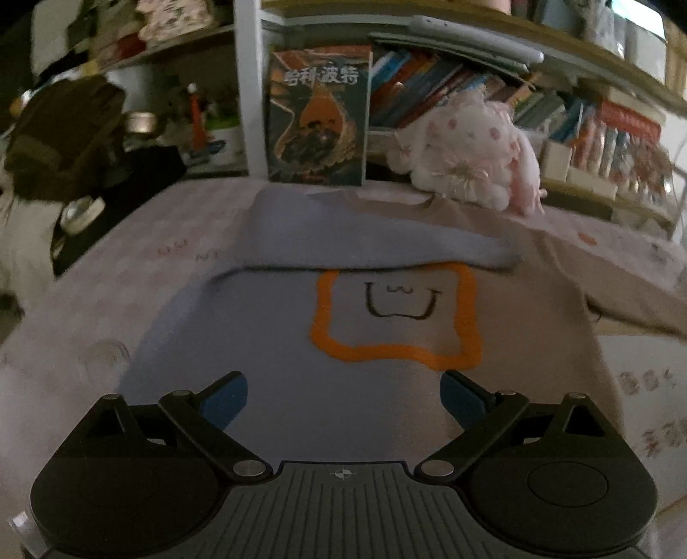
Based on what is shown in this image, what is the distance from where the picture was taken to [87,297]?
0.28 m

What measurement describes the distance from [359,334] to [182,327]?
0.15m

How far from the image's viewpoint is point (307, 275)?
0.30 metres

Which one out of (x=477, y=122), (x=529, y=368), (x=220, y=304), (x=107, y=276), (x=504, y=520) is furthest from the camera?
(x=477, y=122)

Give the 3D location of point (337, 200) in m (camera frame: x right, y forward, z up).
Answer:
(-0.009, 0.410, 0.126)

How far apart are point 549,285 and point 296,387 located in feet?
0.87

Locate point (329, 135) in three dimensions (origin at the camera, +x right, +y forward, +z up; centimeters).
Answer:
(-2.3, 45.2, 24.8)

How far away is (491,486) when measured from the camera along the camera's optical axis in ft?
0.16

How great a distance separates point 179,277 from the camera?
0.31 meters

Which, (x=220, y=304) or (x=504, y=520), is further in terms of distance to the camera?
(x=220, y=304)

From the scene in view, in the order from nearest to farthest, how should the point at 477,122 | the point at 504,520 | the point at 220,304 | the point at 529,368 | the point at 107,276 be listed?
the point at 504,520, the point at 529,368, the point at 220,304, the point at 107,276, the point at 477,122

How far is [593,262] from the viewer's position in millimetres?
332

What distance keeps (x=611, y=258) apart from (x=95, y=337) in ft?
2.17

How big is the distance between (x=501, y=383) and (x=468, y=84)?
51.8 centimetres

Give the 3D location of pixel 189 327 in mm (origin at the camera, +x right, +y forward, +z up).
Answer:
(-132, 250, -26)

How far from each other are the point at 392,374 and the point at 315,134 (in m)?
0.40

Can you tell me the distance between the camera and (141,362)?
21.9 cm

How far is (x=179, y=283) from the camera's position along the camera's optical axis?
302 mm

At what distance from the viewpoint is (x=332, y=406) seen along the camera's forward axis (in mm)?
193

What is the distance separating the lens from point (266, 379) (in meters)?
0.21

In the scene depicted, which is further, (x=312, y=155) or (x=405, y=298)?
(x=312, y=155)

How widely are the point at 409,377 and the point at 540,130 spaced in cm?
57.3
